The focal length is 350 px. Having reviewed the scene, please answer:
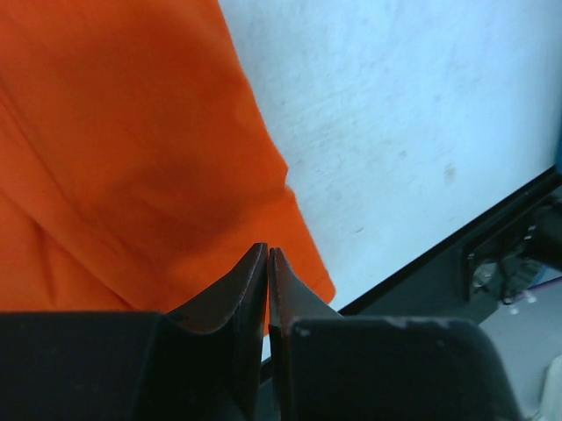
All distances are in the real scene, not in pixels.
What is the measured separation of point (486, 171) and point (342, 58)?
0.566 ft

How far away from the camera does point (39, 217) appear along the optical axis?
0.133 meters

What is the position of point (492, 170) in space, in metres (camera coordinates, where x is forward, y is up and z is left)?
(0.278, 0.036, -0.173)

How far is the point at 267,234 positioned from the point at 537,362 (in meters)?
0.549

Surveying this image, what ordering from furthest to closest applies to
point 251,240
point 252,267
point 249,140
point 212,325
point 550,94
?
1. point 550,94
2. point 251,240
3. point 249,140
4. point 252,267
5. point 212,325

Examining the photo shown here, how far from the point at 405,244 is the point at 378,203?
51 mm

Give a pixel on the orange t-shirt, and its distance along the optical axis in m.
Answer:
(133,158), 0.143 m

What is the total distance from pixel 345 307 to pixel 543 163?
0.230m

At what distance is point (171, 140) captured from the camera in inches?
5.82

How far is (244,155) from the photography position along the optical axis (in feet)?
0.533

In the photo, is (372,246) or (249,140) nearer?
(249,140)

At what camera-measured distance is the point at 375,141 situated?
8.24 inches

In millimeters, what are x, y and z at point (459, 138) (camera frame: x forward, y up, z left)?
(245, 55, -129)

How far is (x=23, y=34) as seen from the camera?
0.375ft

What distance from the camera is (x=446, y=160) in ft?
0.809

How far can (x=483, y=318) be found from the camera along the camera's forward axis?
1.208 ft

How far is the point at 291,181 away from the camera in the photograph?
19.2 cm

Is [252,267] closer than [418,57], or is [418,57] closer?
[252,267]
